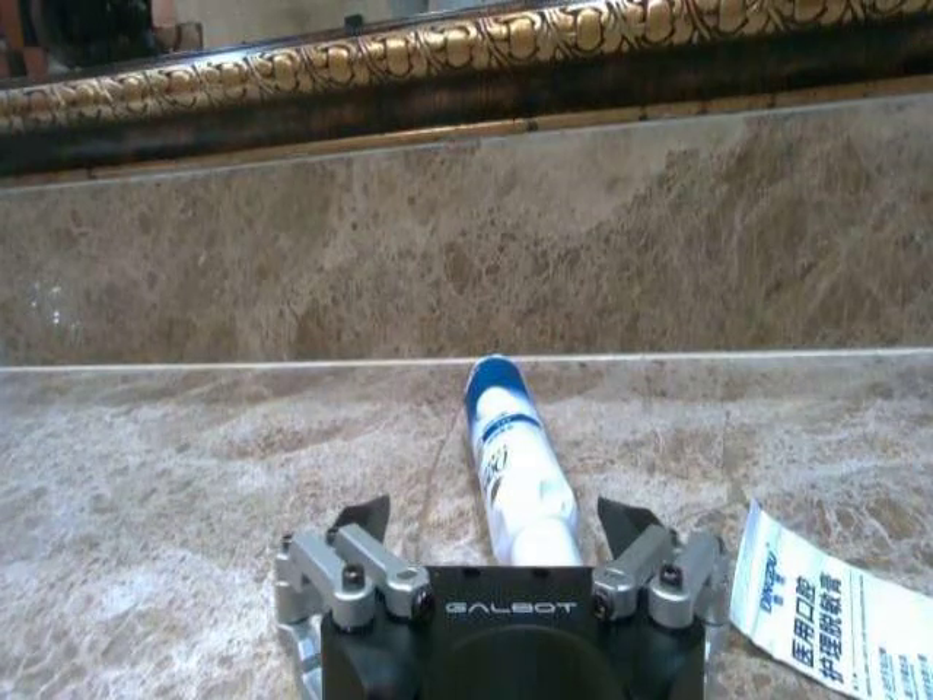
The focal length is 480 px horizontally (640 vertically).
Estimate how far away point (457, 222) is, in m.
0.336
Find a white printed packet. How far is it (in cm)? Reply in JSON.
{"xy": [830, 608], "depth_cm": 18.0}
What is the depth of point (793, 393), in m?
0.287
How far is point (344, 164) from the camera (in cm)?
33.9
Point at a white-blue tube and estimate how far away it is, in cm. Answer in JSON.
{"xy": [513, 464], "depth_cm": 21.2}
